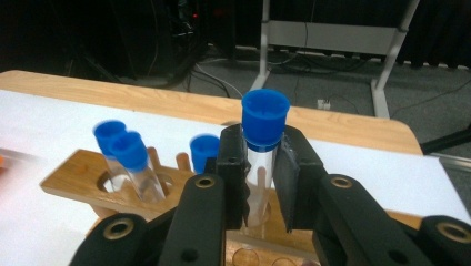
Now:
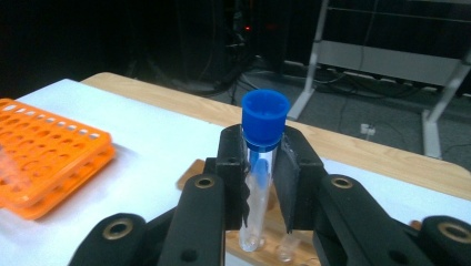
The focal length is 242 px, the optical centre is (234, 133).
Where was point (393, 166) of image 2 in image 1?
[336, 131]
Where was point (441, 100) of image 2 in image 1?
[385, 68]
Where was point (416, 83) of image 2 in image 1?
[362, 55]
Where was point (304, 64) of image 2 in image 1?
[257, 48]
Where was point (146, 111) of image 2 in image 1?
[56, 107]
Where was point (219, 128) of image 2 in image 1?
[144, 115]
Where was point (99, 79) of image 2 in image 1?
[2, 78]
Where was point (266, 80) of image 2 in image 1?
[220, 68]
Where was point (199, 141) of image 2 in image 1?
hidden
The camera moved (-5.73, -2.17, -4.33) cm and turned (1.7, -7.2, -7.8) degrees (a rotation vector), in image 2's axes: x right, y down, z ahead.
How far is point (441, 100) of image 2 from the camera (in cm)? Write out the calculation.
Same point in image 1: (385, 68)
Lens distortion: small
With the camera's turn undone = (385, 68) rotated by (-1.7, 7.2, 7.8) degrees = (438, 95)
Parallax in y = 95 − 100 = -5 px, too small to triangulate
Depth ≈ 131.8 cm
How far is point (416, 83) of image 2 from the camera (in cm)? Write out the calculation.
Same point in image 1: (362, 55)
Lens distortion: small
With the camera's turn undone = (362, 55) rotated by (-1.7, 7.2, 7.8) degrees = (413, 78)
Parallax in y = 78 − 83 = -5 px, too small to triangulate
Depth ≈ 176.1 cm
